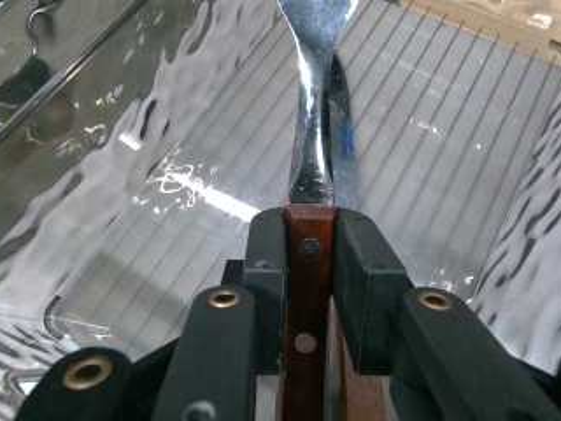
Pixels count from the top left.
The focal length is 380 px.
the surface at (x=511, y=114) to the surface at (x=519, y=35) dist: 2.0 inches
the surface at (x=21, y=216) depth from viewpoint: 4.6 inches
the surface at (x=519, y=35) depth: 8.2 inches
the surface at (x=511, y=114) camera range: 7.6 inches
